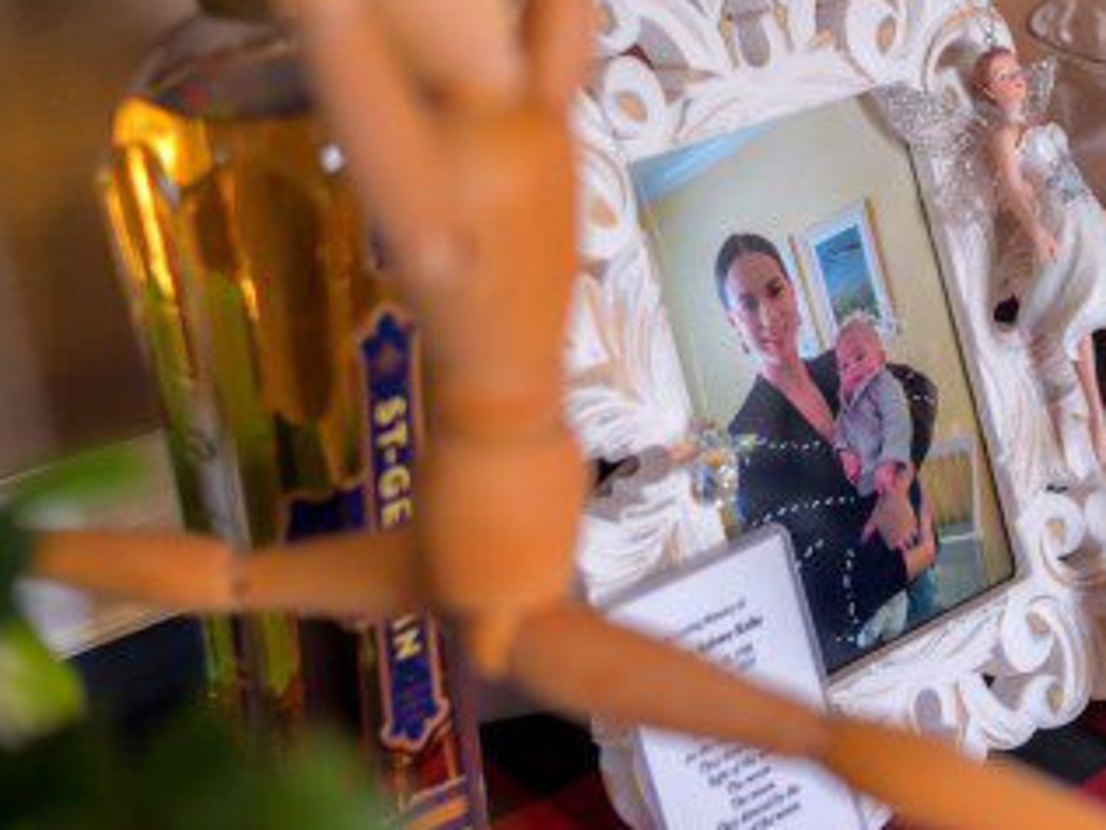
- the framed photograph of woman and baby at [834, 365] length estimate: 0.15 meters
- the wooden artist mannequin camera distance: 0.60 meters
- depth of the gold glass bottle at [288, 393]: 0.74 meters
